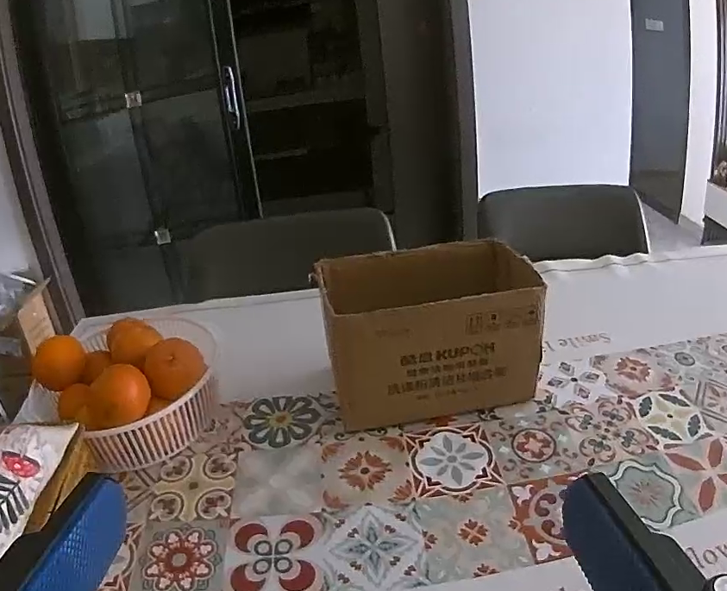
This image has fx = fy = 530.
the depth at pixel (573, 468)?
50.0 centimetres
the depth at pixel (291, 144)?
220.7 centimetres
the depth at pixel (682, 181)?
286.7 centimetres
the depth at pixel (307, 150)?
223.4 centimetres
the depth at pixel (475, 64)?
152.7 centimetres
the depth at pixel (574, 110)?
161.5 centimetres
